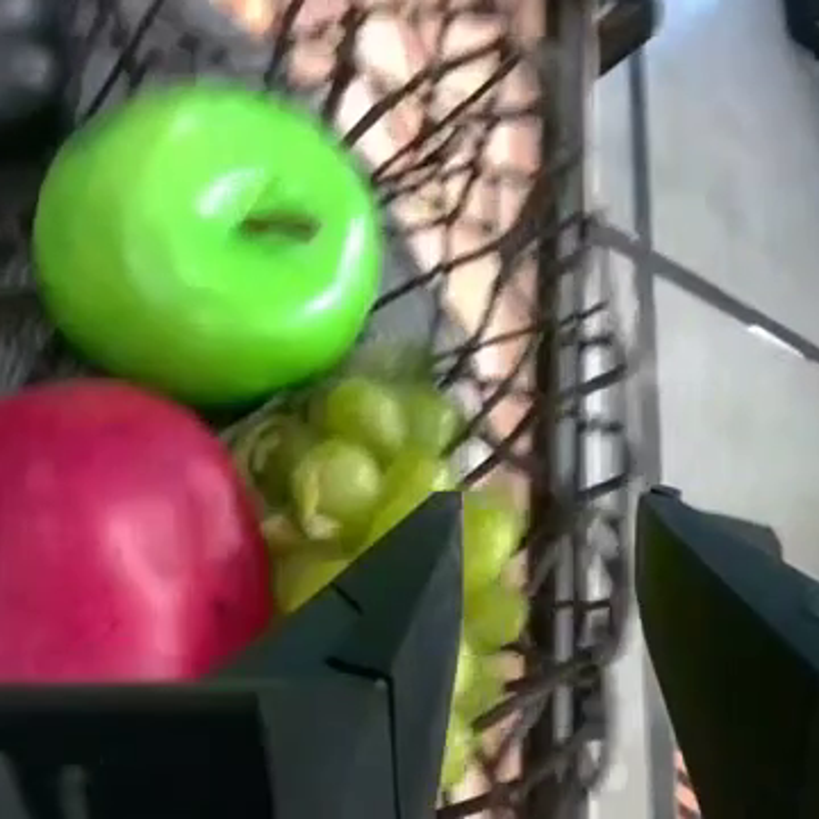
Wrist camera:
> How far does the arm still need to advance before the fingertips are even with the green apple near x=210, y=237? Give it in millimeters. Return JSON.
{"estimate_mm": 67}
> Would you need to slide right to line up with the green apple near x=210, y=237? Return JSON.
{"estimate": false}
